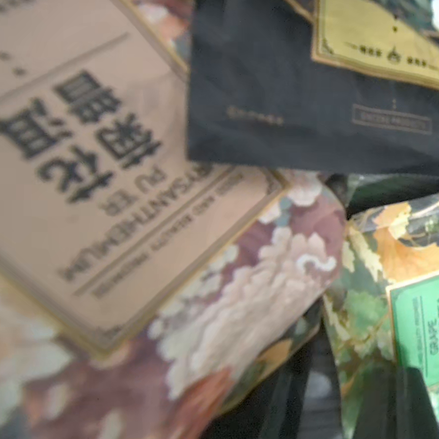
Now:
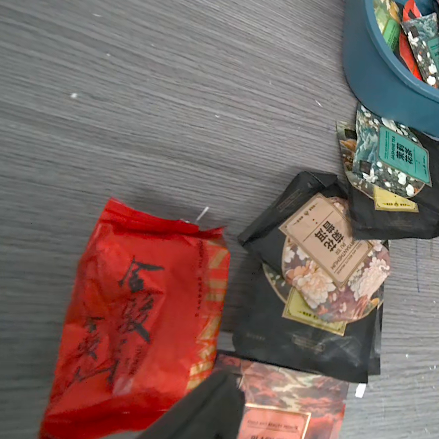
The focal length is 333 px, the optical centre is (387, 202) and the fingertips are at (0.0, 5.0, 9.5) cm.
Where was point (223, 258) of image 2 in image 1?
out of view
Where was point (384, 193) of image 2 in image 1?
[355, 6]
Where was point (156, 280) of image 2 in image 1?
out of view
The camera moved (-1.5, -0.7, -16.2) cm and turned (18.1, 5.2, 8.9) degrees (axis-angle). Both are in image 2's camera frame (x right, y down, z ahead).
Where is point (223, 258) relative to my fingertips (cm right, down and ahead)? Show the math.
Same point in image 1: out of view, so can't triangulate
Estimated depth ≈ 17.0 cm
Right of the camera ≈ -8.4 cm
Down from the camera ≈ 2.7 cm
Offset = (right, down, depth) − fingertips = (-8.4, 2.7, 17.0) − (0.0, 5.0, 9.5) = (-8.4, -2.3, 7.5) cm
Would the fingertips close on that exact spot? no
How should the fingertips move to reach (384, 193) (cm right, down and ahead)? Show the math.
Same point in image 1: (355, 6)
Lens distortion: small
Corrected for the turn = (355, 6) rotated by (-18.1, -5.2, -8.9) degrees = (310, 135)
Disparity in x = 310 − 384 = -74 px
Pixels from centre = 310 − 387 = -77 px
Depth = (focal length × move right − pixels from centre × move ahead) ÷ disparity = (333 × (-1.5) − (-77) × (-16.2)) ÷ (-74) = (-499.5 − 1247.4) ÷ (-74) = -1746.9 ÷ (-74) = 23.6 cm
Right of the camera = (x − centre x) × depth ÷ focal length = (384 − 387) × 23.6 ÷ 333 = -0.2 cm
Down from the camera = (y − centre y) × depth ÷ focal length = (193 − 202) × 23.6 ÷ 333 = -0.6 cm
Offset = (right, down, depth) − fingertips = (-0.2, -0.6, 23.6) − (0.0, 5.0, 9.5) = (-0.2, -5.6, 14.1) cm
Would the fingertips close on that exact spot? no
